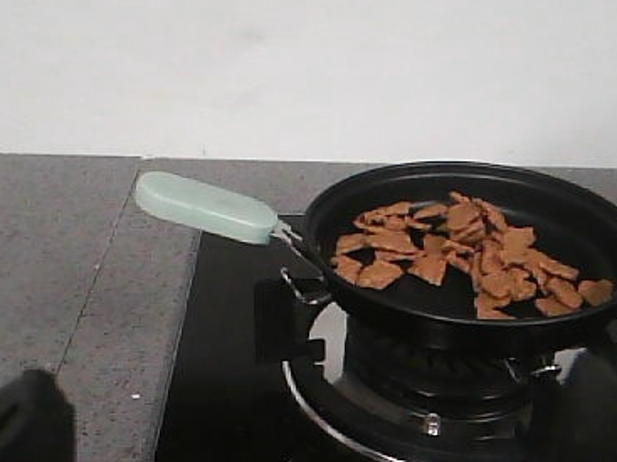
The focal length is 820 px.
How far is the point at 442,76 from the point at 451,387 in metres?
0.334

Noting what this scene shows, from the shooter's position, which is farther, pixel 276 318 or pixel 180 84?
pixel 180 84

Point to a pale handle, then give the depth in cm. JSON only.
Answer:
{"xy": [202, 209], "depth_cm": 36.6}

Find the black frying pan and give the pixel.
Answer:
[476,316]

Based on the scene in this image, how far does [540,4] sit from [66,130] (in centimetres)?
38.6

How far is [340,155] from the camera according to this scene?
2.266ft

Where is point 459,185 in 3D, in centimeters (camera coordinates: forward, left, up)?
(47.9, -8.8, 2.6)

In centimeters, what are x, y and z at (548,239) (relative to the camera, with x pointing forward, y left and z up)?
(45.3, -13.3, -0.5)

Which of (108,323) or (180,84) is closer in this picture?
(108,323)

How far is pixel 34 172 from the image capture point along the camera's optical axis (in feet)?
2.163

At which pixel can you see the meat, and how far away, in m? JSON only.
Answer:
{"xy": [468, 247], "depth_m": 0.411}

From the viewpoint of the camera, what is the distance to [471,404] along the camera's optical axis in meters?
0.390

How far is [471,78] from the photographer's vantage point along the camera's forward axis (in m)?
0.656

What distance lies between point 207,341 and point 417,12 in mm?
313

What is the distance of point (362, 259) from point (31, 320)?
0.666 ft

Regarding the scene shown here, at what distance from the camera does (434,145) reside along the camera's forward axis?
68.6cm

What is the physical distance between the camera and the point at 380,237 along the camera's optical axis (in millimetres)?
430

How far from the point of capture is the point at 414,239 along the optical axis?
0.440m

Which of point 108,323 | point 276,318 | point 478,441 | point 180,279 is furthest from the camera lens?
point 180,279

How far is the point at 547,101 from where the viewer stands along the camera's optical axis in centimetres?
66.6
